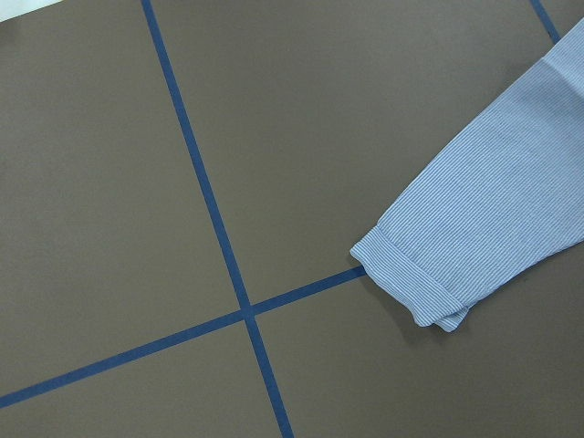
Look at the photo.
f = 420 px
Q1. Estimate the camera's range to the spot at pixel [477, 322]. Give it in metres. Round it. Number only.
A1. 0.39

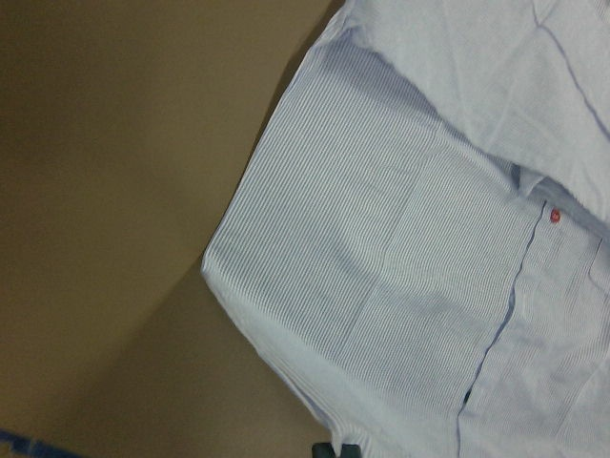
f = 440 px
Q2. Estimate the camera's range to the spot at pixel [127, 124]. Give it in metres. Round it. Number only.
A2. 0.28

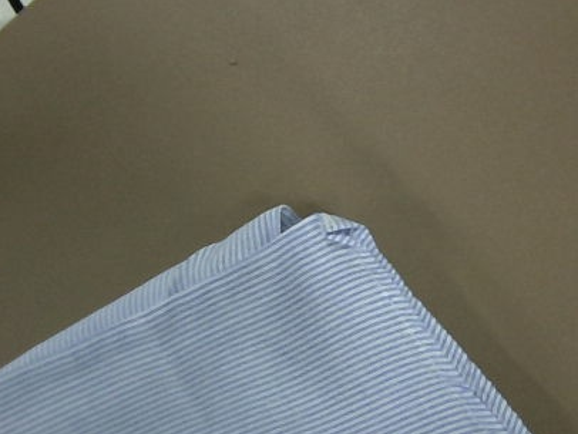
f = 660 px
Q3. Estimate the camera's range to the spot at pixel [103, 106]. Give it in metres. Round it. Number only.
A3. 0.28

